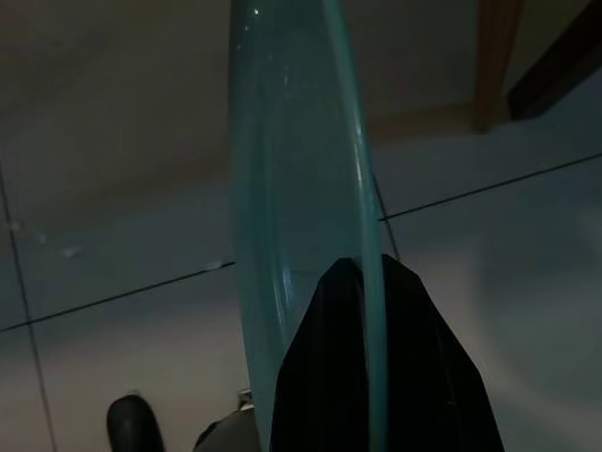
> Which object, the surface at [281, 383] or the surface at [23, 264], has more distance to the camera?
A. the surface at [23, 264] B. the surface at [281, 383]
A. the surface at [23, 264]
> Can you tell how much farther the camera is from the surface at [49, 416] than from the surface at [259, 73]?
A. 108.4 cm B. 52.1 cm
B. 52.1 cm
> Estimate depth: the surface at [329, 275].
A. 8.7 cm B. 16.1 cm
A. 8.7 cm
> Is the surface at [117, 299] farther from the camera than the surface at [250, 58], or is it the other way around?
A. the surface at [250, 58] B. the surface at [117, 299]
B. the surface at [117, 299]
